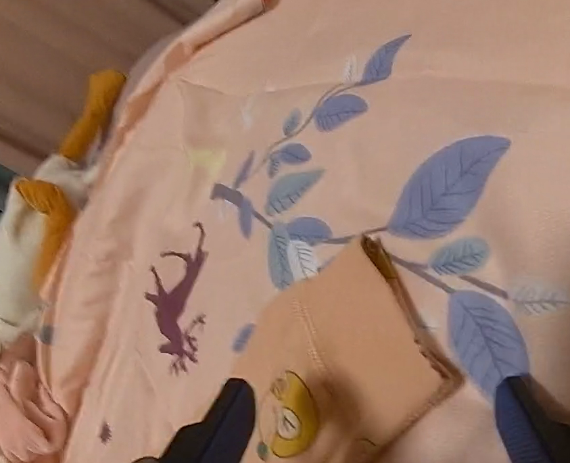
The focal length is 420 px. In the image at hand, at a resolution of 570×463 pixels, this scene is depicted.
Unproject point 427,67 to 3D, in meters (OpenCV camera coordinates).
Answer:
(0.069, -0.087, 0.196)

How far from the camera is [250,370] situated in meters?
0.203

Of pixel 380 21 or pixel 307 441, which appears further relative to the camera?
pixel 380 21

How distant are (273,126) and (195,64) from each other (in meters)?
0.246

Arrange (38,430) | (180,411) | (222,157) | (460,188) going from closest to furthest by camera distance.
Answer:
(460,188) → (180,411) → (222,157) → (38,430)

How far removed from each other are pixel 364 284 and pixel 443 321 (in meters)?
0.043

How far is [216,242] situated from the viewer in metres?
0.299

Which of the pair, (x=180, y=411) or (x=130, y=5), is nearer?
(x=180, y=411)

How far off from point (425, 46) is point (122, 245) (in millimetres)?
401

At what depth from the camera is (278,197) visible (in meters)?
0.254

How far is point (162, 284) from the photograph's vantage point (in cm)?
34.5

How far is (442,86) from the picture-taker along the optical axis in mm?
181

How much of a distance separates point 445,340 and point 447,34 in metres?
0.164

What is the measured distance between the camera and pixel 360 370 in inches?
5.80

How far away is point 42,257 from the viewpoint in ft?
2.190

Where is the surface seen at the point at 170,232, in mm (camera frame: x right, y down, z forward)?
(-107, -1, 380)

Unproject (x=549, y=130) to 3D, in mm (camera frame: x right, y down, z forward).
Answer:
(91, -39, 124)

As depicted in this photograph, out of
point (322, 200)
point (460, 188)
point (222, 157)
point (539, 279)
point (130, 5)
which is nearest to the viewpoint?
point (539, 279)

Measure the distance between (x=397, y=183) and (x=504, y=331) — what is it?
0.085 meters

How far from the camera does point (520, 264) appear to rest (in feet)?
0.374

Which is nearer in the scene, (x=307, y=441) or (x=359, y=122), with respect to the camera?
(x=307, y=441)

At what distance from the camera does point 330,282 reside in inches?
7.19

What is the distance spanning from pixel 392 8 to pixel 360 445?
0.889 feet
